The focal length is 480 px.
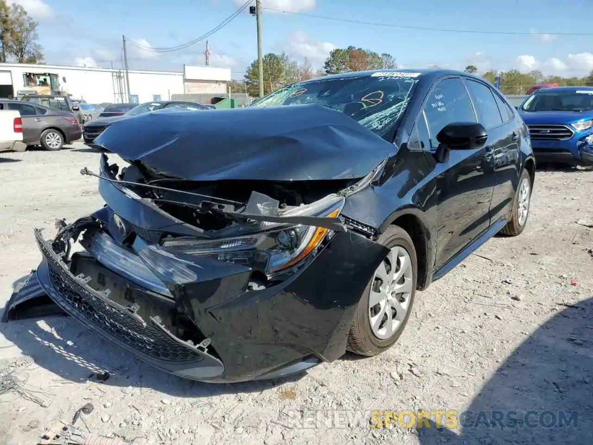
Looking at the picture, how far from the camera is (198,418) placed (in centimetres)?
243

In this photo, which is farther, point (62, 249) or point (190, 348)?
point (62, 249)

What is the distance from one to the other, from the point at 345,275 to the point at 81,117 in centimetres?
2203

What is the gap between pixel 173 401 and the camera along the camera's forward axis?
101 inches

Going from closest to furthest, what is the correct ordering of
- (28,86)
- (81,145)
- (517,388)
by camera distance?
(517,388) → (81,145) → (28,86)

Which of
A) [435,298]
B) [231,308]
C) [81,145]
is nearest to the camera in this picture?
[231,308]

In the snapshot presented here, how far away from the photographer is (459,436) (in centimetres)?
229

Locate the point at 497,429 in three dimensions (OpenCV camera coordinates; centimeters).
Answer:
(97, 100, 233)

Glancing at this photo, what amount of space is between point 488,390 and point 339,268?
1134 mm

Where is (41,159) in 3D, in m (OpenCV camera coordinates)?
(-6.67, -1.65, 12.59)

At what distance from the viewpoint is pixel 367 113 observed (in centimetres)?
334

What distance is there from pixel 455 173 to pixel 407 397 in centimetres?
162

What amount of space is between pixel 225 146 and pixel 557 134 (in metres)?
8.99

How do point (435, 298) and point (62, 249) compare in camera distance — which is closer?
point (62, 249)

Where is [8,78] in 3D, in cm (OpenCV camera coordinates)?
(-2431, -1213, 4069)

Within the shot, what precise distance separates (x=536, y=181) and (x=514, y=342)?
6.62 meters

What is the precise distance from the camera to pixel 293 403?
2.56m

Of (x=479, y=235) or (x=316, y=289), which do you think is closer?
(x=316, y=289)

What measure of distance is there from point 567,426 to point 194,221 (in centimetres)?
209

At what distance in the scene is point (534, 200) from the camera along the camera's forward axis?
7.29 meters

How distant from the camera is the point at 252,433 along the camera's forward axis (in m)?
2.33

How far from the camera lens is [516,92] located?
36.1 metres

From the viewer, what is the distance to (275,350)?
7.63ft
